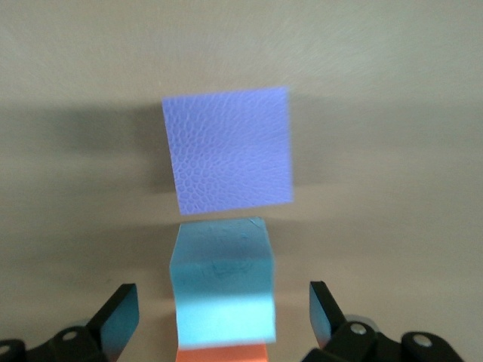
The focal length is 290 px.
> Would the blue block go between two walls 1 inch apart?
No
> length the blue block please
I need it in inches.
~3.2 inches
